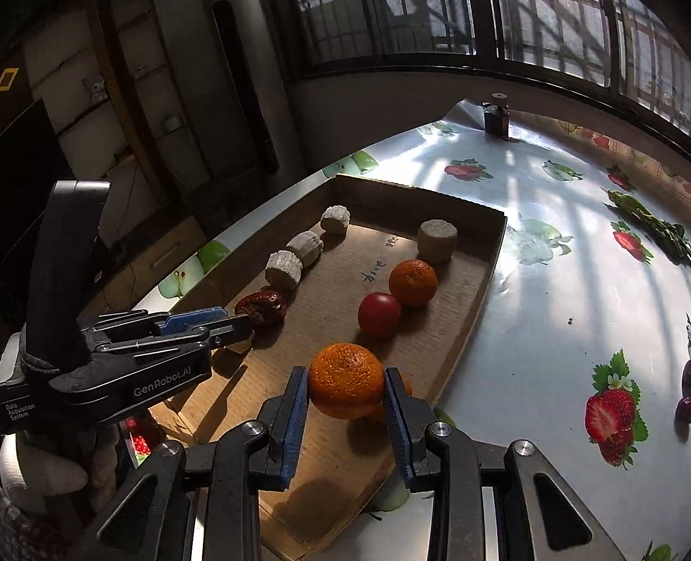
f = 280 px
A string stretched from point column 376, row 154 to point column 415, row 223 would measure 18.7 cm.
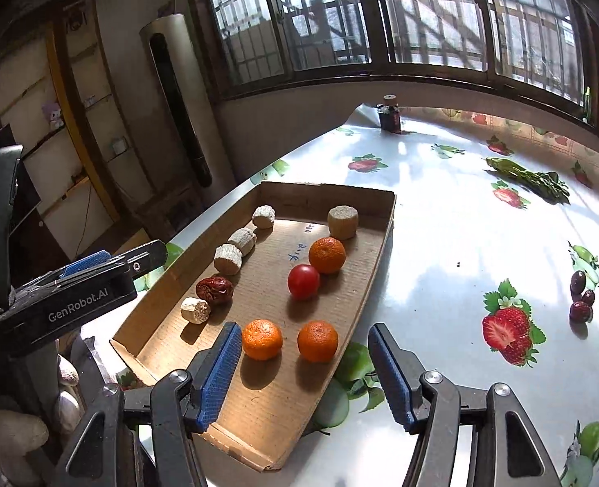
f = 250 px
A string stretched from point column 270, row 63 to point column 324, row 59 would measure 47.5 cm.
